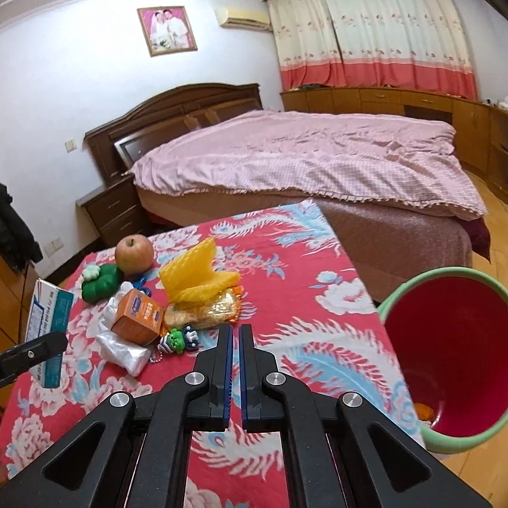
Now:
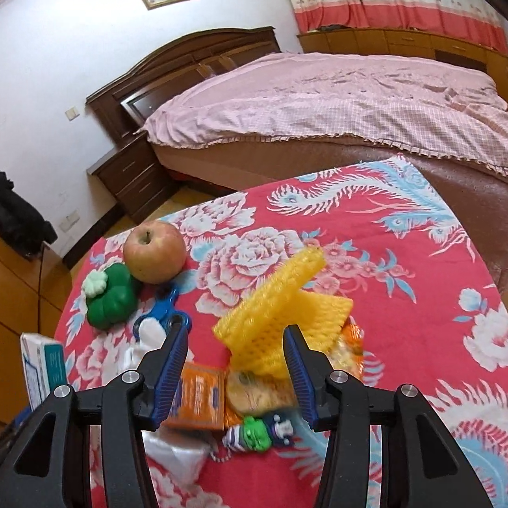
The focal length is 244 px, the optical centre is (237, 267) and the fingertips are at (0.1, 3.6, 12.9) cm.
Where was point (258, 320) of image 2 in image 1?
[177, 273]
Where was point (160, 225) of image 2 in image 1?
[141, 237]
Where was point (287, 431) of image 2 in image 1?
[193, 336]
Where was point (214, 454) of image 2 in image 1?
[152, 359]
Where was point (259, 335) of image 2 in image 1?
[180, 284]
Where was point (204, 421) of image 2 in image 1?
[148, 324]
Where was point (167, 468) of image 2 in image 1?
[122, 363]
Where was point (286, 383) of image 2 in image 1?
[194, 308]
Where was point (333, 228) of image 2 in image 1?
[244, 244]
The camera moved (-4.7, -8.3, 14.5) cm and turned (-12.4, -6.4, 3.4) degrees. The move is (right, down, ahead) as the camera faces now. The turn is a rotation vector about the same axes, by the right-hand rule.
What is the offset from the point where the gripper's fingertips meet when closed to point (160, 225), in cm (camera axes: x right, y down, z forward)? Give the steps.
Same point in image 1: (141, 237)
Lens distortion: small
Corrected for the turn = (141, 237) rotated by (12.4, 6.4, -3.4) degrees = (164, 188)
Disparity in y = 188 - 225 = -37 px
Pixels from centre = 188 - 267 = -79 px
Depth = (focal length × move down - pixels from centre × move ahead) / disparity = (244 × (-8.3) - (-79) × 14.5) / (-37) = (-2025.2 - (-1145.5)) / (-37) = -879.7 / (-37) = 23.8 cm
Right of the camera ≈ -7.9 cm
Down from the camera ≈ -4.3 cm
Offset = (right, down, depth) - fingertips = (-7.9, -4.3, 23.8) - (0.1, 3.6, 12.9) = (-8.0, -7.9, 10.9) cm
Between the fingers? no
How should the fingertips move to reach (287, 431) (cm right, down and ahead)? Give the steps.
Same point in image 1: (193, 336)
Lens distortion: too large to triangulate
Depth ≈ 12.8 cm
Right of the camera ≈ 3.2 cm
Down from the camera ≈ 10.5 cm
Offset = (right, down, depth) - fingertips = (3.2, 10.5, 12.8) - (0.1, 3.6, 12.9) = (3.1, 6.9, -0.1) cm
Between the fingers? no
